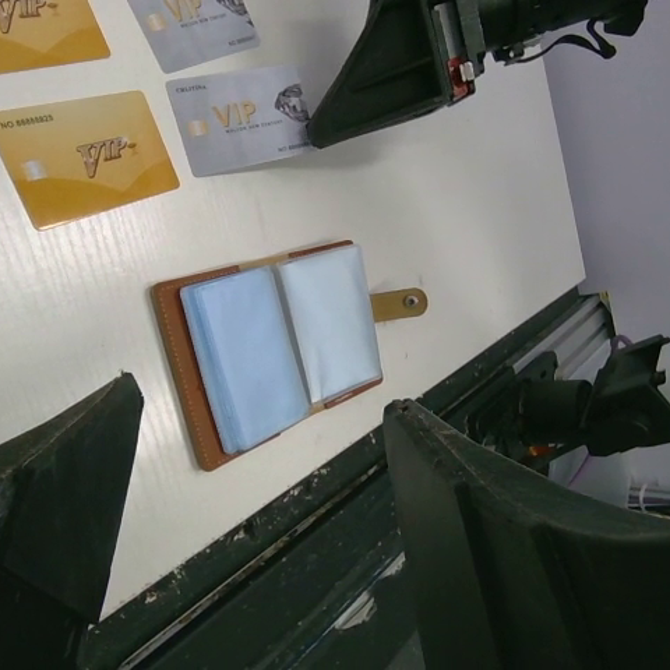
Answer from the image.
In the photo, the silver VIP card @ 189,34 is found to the left of the gripper.
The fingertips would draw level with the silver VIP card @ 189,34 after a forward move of 0.25 meters.
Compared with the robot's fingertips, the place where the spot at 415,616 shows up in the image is lower.
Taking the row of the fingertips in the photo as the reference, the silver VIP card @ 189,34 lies above it.
